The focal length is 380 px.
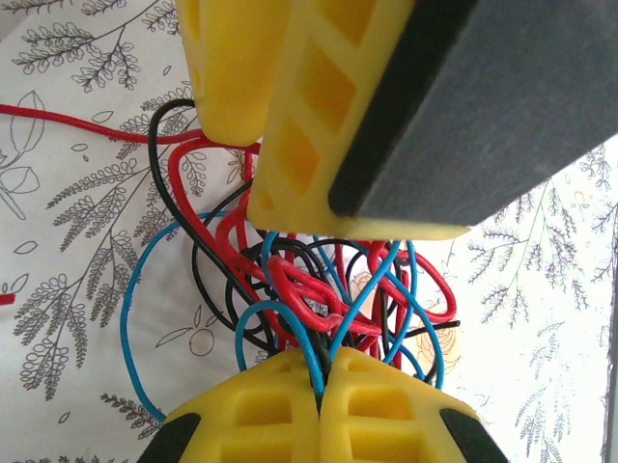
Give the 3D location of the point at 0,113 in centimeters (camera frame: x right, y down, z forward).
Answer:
(-9.4, -3.6, 11.3)

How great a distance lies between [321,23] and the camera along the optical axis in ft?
0.138

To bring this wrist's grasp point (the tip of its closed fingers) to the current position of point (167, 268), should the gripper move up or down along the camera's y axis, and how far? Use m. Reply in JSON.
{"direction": "up", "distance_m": 0.022}

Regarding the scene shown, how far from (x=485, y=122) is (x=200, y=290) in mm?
104

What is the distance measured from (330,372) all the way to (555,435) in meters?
0.160

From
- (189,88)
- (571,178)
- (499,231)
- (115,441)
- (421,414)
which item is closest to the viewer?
(421,414)

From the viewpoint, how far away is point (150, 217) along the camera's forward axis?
123mm

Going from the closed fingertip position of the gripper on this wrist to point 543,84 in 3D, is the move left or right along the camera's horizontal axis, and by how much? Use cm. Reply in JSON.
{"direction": "right", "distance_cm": 2.3}

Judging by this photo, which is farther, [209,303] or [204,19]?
[209,303]

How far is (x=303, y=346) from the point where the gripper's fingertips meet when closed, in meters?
0.024

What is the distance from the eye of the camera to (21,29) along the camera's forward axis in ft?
0.393

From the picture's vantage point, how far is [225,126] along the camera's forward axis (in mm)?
90

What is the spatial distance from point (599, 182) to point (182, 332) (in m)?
0.258

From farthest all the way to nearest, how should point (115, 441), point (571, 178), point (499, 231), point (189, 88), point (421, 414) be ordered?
point (571, 178) > point (499, 231) > point (189, 88) > point (115, 441) > point (421, 414)

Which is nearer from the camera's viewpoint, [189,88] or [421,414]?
[421,414]

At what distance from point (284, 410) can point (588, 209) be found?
0.233 m

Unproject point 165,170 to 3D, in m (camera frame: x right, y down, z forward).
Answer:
(-0.050, -0.021, 0.128)

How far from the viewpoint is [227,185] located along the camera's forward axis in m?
0.136

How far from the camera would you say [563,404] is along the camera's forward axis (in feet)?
0.592

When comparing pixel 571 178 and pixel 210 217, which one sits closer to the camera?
pixel 210 217

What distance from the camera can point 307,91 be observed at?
0.048 metres

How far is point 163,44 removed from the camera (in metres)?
0.138

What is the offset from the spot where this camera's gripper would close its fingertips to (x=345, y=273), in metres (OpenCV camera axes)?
(0.011, -0.019, 0.050)

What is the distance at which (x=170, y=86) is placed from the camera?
13.6 centimetres

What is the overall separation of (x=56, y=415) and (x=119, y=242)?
5.1 cm

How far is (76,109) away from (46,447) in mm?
100

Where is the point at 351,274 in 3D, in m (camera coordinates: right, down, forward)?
(0.016, 0.017, 0.148)
